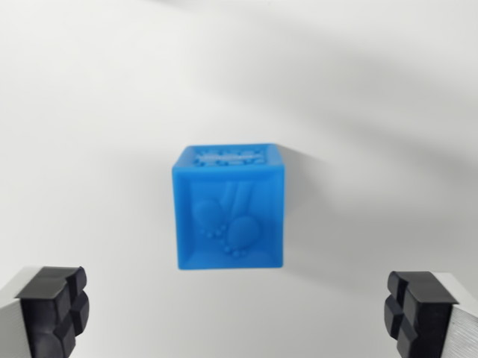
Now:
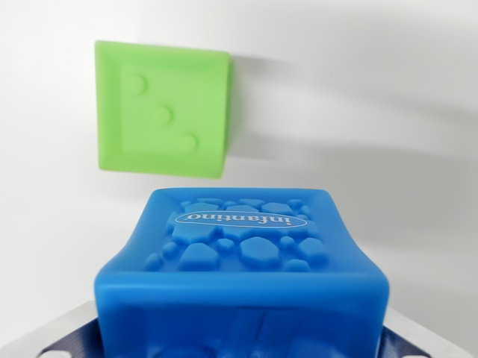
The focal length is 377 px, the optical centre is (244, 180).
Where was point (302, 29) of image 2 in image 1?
out of view
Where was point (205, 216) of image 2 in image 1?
moved
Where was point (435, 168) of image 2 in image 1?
[350, 48]
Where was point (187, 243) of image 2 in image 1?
moved
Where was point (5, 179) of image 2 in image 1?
out of view
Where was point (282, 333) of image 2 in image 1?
moved
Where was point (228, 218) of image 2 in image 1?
moved
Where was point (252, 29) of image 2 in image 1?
out of view
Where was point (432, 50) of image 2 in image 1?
out of view
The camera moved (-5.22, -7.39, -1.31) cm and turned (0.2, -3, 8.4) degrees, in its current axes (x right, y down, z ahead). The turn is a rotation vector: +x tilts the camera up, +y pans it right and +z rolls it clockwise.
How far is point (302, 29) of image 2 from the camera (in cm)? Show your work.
In image 1: out of view, so can't triangulate
Estimated depth ≈ 19.9 cm
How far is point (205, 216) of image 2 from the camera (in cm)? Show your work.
In image 1: it moved, so can't triangulate
Estimated depth ≈ 9.6 cm
